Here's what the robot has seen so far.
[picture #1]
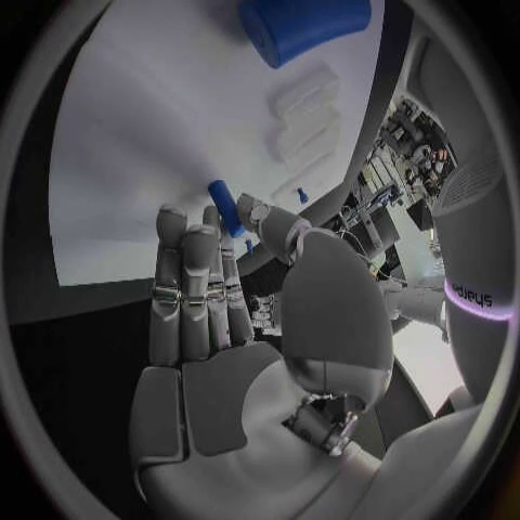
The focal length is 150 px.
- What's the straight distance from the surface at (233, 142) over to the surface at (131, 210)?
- 10.0 cm.
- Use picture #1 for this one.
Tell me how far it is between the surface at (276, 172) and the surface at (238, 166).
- 5.9 cm.
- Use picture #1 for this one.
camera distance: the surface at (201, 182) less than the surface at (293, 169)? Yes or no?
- Yes.
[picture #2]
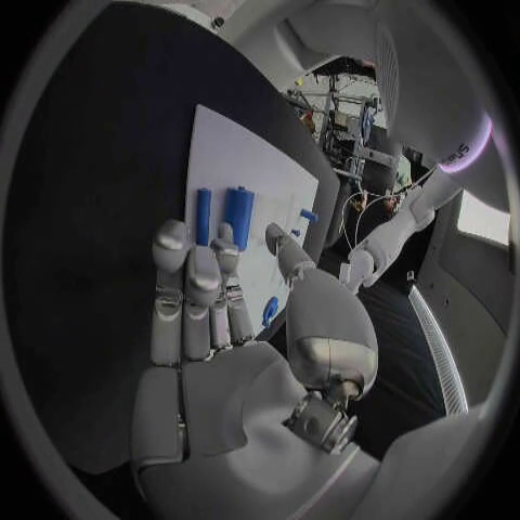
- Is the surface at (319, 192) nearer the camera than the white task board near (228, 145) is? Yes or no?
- No.
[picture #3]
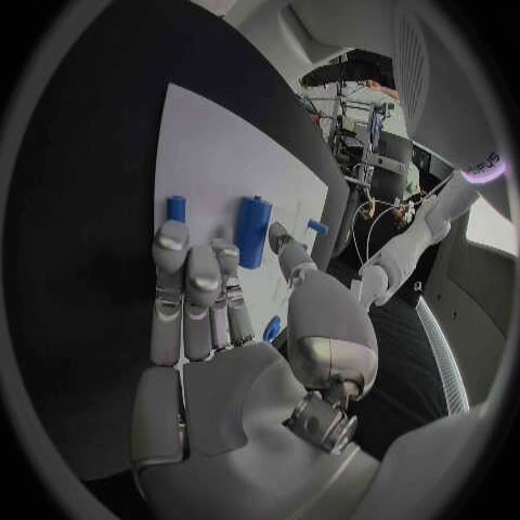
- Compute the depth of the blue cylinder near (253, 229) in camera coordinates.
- 15.3 cm.
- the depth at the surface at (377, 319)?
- 139.7 cm.
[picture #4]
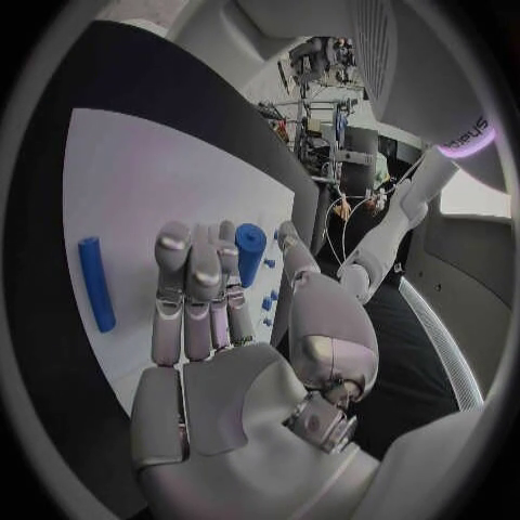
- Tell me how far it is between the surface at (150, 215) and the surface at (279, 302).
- 40.6 cm.
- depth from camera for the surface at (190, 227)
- 12.8 cm.
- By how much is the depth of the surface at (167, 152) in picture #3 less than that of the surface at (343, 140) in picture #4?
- 92.9 cm.
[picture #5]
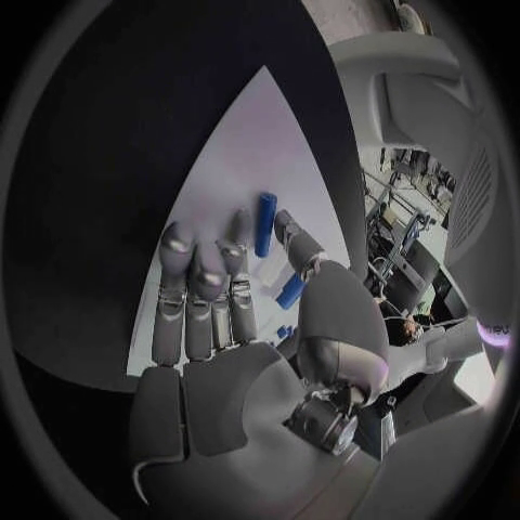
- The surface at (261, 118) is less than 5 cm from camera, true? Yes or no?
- No.
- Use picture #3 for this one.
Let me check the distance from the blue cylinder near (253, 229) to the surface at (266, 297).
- 15.4 cm.
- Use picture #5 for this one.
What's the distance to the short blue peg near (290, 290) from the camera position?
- 18.3 cm.
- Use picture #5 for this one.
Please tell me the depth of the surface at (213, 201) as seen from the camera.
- 10.7 cm.
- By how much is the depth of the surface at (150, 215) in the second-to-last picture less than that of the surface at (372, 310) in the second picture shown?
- 137.4 cm.
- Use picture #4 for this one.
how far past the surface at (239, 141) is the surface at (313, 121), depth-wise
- 86.8 cm.
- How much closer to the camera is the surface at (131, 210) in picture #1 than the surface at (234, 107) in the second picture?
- 3.6 cm.
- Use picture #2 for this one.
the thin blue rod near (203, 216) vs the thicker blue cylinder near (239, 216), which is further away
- The thicker blue cylinder.
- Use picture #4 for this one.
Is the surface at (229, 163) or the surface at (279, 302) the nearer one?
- The surface at (229, 163).
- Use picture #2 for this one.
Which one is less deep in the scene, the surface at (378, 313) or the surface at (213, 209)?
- The surface at (213, 209).
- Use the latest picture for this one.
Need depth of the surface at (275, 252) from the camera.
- 17.0 cm.
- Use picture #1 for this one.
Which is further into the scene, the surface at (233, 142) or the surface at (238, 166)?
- The surface at (238, 166).
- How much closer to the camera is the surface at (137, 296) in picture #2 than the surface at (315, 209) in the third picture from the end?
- 19.4 cm.
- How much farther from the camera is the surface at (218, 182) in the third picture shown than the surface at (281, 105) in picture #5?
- 4.1 cm.
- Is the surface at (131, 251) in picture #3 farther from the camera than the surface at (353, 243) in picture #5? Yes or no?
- No.
